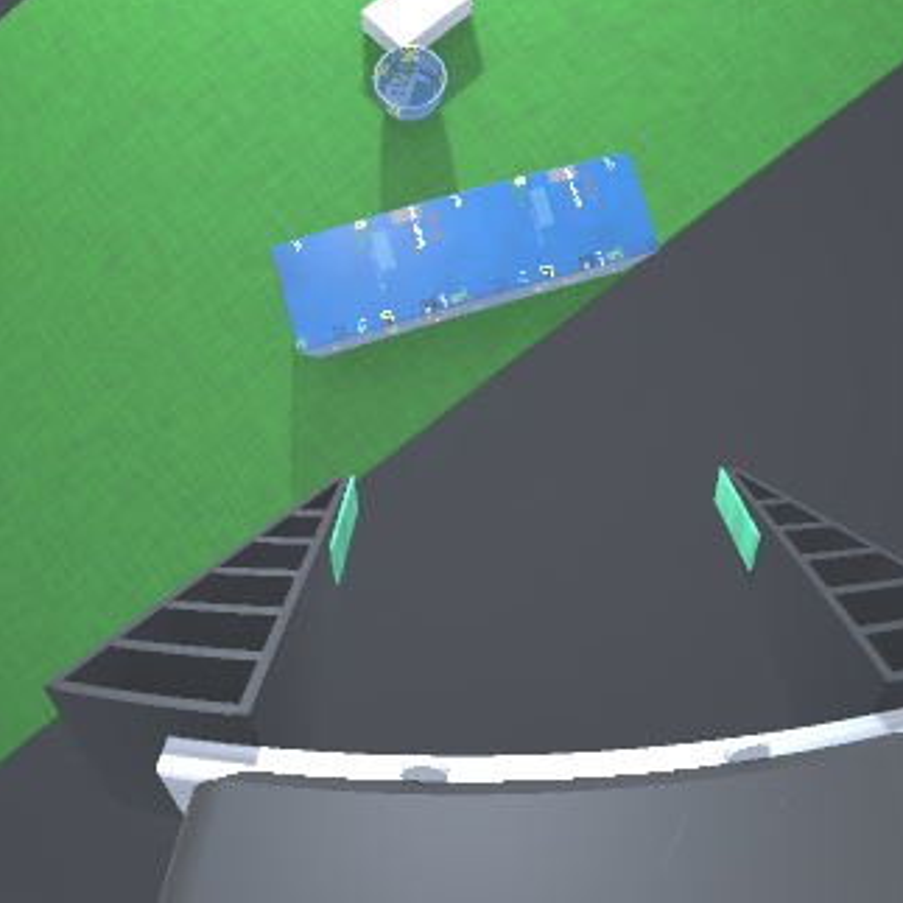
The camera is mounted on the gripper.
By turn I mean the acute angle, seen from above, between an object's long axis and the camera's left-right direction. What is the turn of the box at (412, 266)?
17 degrees.
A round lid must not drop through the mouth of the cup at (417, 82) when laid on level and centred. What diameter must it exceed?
0.050 meters.
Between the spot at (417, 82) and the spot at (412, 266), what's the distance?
0.186 meters.
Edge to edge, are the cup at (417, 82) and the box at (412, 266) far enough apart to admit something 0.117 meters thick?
No.
